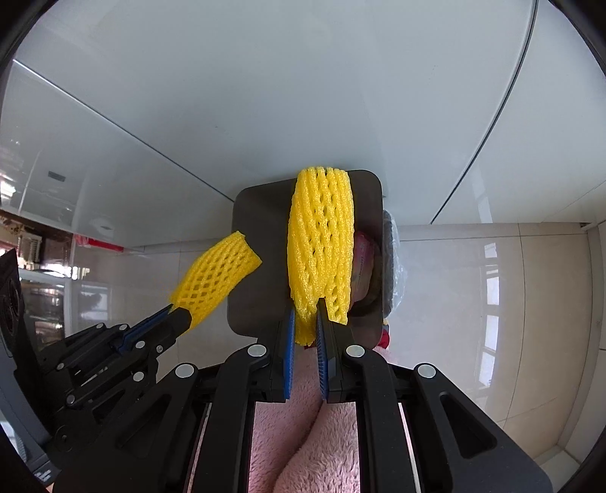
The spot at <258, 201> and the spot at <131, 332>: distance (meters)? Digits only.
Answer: 0.242
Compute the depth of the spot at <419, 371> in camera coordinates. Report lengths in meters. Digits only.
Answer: 0.061
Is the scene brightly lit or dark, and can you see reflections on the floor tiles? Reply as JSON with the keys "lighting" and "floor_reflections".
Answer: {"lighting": "bright", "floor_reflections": true}
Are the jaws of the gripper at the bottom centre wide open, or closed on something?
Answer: The jaws are closed on something.
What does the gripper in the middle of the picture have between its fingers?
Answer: It is holding a piece of yellow foam netting.
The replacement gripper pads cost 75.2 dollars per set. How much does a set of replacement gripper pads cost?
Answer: A set of replacement gripper pads costs 75.2 dollars.
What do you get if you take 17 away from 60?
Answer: It's 43
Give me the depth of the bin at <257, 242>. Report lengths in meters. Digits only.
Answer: 0.339
